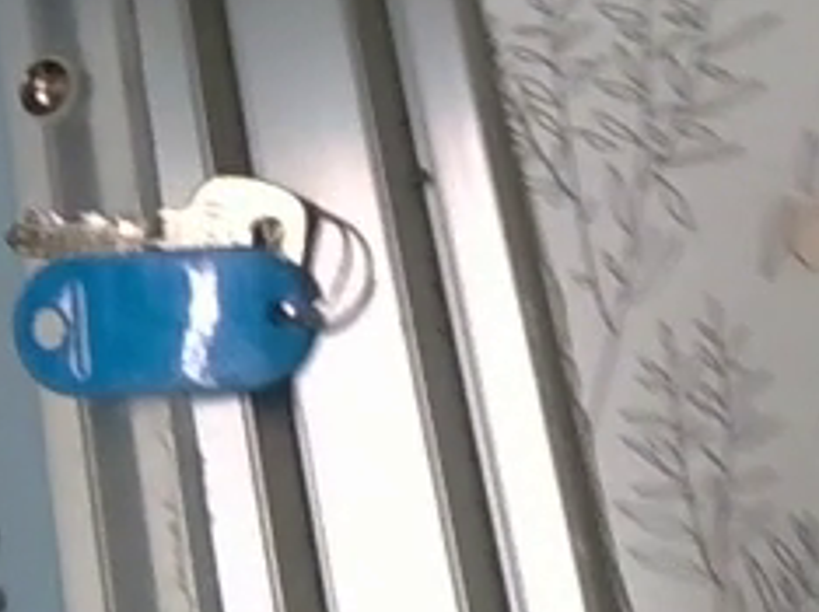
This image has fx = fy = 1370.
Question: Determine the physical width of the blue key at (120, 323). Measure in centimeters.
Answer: 2.2 cm

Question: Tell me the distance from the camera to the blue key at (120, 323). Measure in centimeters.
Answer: 21.0 cm

